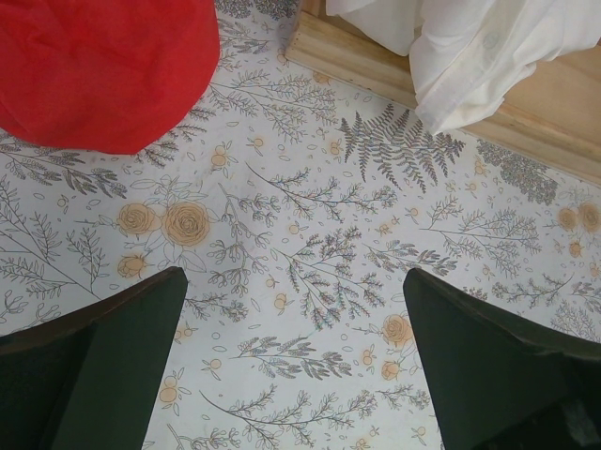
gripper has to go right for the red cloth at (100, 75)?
No.
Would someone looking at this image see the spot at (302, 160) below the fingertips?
No.
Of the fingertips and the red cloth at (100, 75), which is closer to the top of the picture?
The red cloth at (100, 75).
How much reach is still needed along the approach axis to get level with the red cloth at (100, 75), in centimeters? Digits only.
19.0
